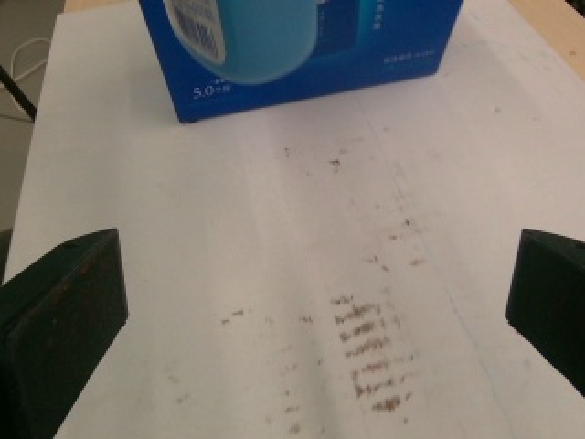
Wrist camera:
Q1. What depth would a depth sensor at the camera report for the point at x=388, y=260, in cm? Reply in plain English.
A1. The range from the camera to the point at x=388, y=260 is 27.8 centimetres.

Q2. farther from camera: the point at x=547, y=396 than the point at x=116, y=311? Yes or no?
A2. Yes.

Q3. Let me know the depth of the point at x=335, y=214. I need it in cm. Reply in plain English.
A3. The camera is separated from the point at x=335, y=214 by 29.8 centimetres.

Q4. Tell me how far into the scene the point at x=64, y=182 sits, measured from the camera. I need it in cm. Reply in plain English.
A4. In camera coordinates, the point at x=64, y=182 has a depth of 32.1 centimetres.

